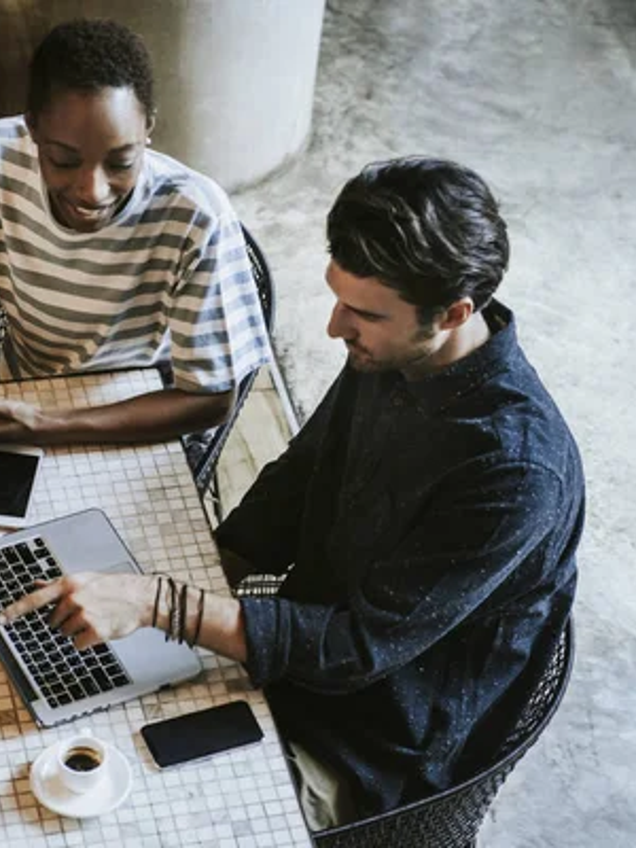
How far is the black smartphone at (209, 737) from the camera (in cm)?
178.2
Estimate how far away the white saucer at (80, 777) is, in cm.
168.5
